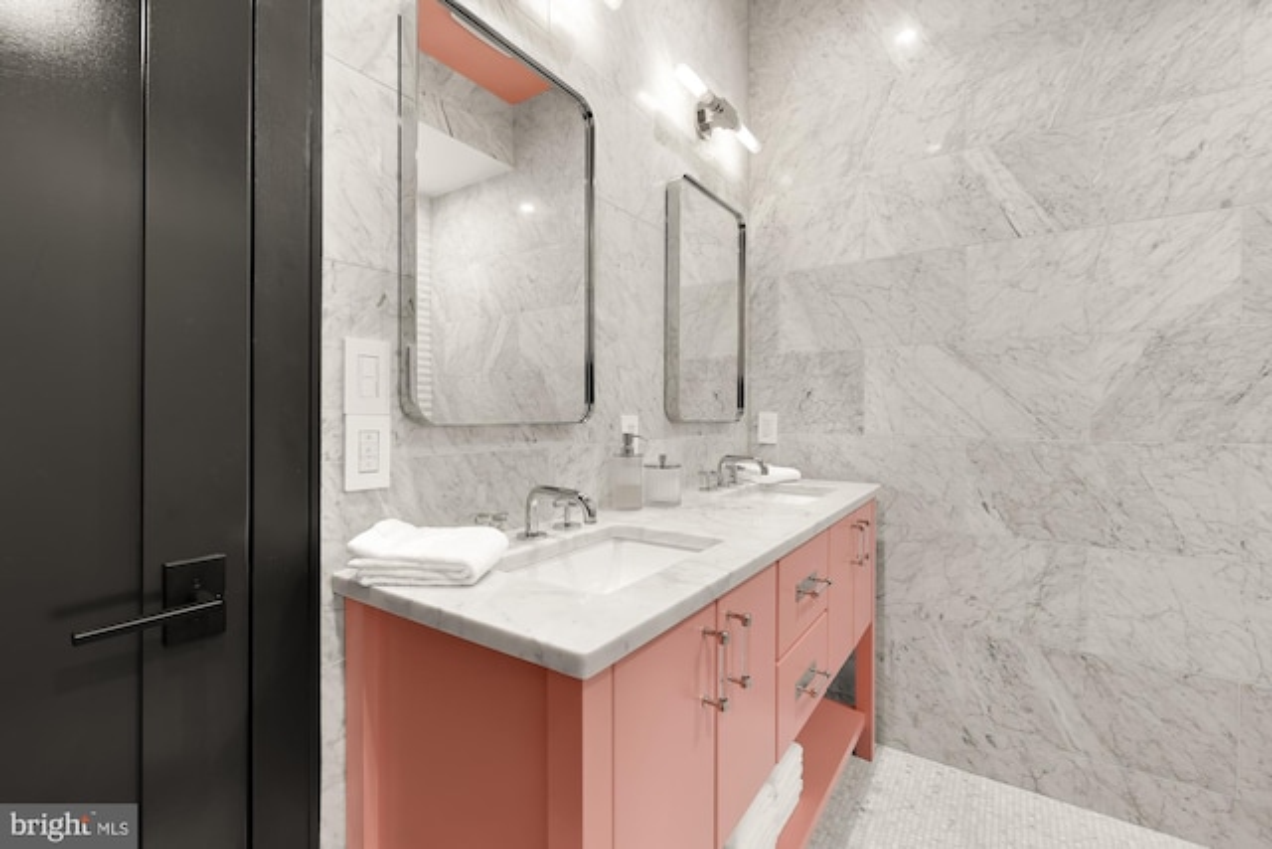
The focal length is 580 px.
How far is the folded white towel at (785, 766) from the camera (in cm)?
135.9
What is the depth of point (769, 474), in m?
2.010
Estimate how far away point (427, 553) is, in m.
0.873
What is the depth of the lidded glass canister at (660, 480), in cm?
160.8
